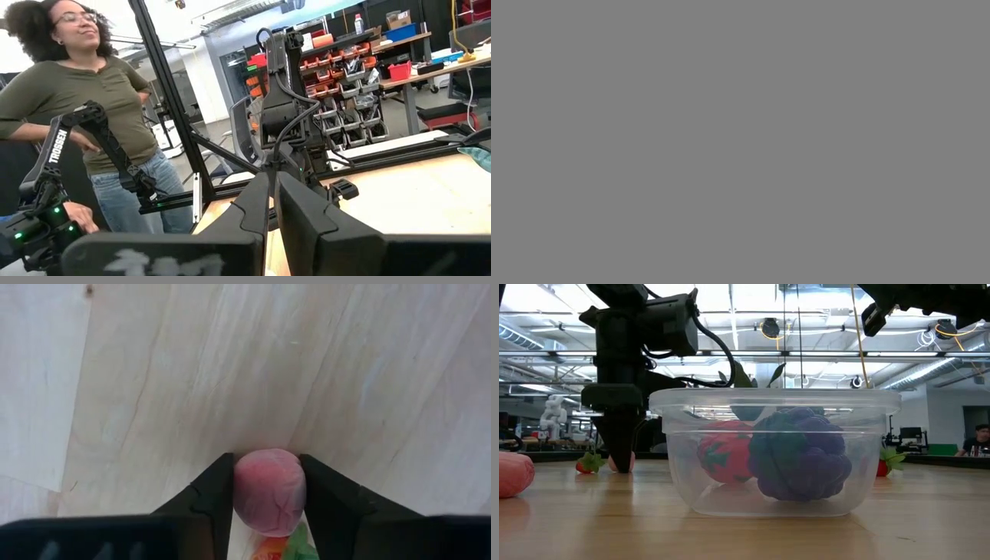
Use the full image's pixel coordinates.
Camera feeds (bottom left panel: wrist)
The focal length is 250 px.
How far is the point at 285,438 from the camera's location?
0.106 meters

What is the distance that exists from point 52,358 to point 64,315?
0.018 m

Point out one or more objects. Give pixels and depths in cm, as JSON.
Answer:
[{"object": "pink toy fruit", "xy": [268, 490], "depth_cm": 8.6}]

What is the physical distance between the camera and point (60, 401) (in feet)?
0.346

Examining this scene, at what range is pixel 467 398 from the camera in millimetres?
99

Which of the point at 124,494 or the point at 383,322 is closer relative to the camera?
the point at 383,322

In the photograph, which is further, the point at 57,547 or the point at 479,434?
the point at 479,434

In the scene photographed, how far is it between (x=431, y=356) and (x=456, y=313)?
0.054ft

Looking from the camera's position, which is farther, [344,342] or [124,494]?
[124,494]

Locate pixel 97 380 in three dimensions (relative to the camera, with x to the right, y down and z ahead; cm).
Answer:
(-6.3, -1.8, 10.3)

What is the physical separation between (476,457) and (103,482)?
16.6 centimetres

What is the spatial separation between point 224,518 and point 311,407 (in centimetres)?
5.5

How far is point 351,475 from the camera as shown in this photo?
109 mm

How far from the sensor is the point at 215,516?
65 mm

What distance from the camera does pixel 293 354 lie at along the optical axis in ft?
0.319

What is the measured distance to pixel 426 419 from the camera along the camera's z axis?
10.2 cm

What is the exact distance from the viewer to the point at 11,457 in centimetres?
11.3

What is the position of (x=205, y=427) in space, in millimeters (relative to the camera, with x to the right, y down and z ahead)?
(-18, 1, 106)
